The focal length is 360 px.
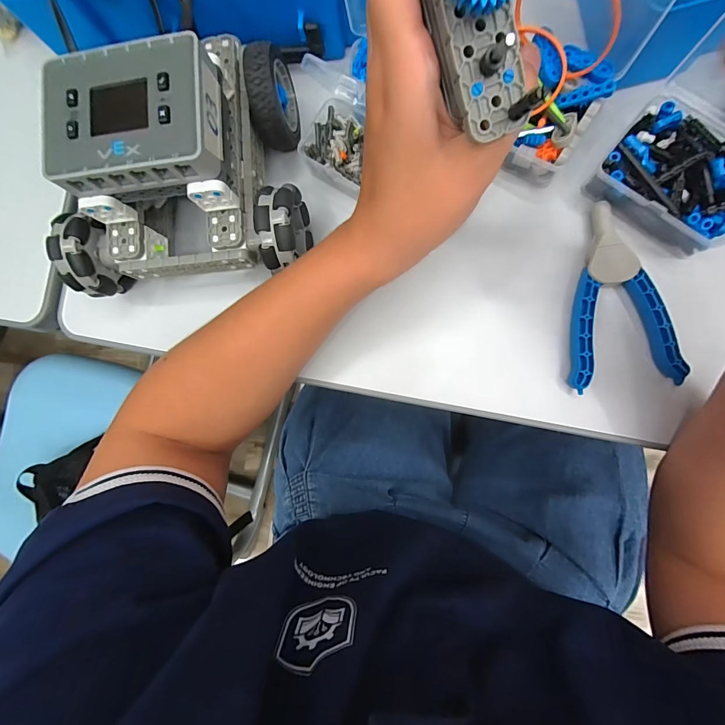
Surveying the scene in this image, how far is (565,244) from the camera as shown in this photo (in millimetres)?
264

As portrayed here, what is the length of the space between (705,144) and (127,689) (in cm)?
40.7

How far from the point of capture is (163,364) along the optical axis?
24.3 centimetres

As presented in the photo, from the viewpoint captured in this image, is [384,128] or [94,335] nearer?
[384,128]

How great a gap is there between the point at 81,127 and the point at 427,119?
0.201 meters

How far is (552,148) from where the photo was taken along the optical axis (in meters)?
0.246

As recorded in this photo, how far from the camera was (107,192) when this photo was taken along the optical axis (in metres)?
0.224

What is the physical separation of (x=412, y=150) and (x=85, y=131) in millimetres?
193

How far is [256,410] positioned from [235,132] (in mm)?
194

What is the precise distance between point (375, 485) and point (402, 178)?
13.01 inches

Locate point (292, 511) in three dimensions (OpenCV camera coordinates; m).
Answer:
(-0.087, 0.186, 0.444)

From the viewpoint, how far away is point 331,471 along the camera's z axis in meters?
0.428

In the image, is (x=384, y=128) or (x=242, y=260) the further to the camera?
(x=242, y=260)

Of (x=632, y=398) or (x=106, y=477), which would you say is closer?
(x=106, y=477)

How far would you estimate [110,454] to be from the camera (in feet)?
0.763

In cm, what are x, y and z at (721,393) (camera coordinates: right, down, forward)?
(20.3, 1.7, 20.1)

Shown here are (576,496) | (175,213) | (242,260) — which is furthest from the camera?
(576,496)

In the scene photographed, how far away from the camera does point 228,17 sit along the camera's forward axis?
24.5cm

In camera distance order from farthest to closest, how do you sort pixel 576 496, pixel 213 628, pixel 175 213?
1. pixel 576 496
2. pixel 175 213
3. pixel 213 628

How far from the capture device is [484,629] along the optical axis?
22.2 centimetres

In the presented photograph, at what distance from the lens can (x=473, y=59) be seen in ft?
0.441

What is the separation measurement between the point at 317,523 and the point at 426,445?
0.192 metres

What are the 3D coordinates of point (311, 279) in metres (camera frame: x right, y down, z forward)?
(-0.029, -0.047, 0.203)
